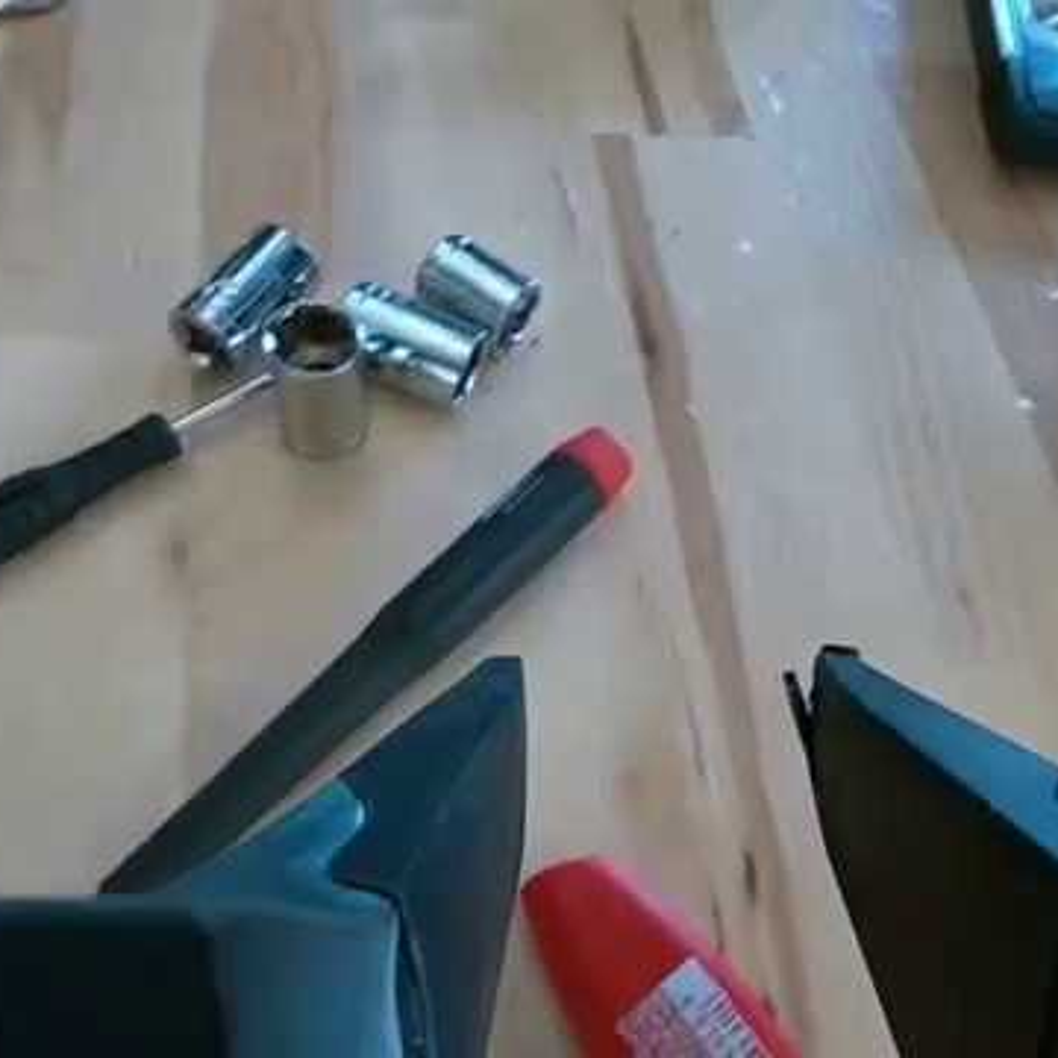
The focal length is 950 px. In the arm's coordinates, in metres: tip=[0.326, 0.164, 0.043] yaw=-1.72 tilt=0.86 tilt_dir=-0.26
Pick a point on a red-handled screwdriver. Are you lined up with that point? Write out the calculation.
Red-handled screwdriver: at (627, 971)
Where the gripper would land if it went straight down: (603, 801)
Gap right in the picture ≈ 0.002 m
Gap up in the picture ≈ -0.026 m
Picture right, in the arm's axes = (cos(yaw), sin(yaw)) = (cos(-1.72), sin(-1.72)) = (-0.149, -0.989)
Picture up, in the arm's axes = (-sin(yaw), cos(yaw)) = (0.989, -0.149)
Move = gap right × picture right + gap up × picture up = 0.002 × (-0.149, -0.989) + (-0.026) × (0.989, -0.149) = (-0.026, 0.002) m
Target = tip + move = (0.326, 0.164) + (-0.026, 0.002) = (0.300, 0.166) m
Distance to move = √((-0.026)² + 0.002²) = 0.026 m
Lined up (within 0.02 m)? 0.026 ≥ 0.02, so no
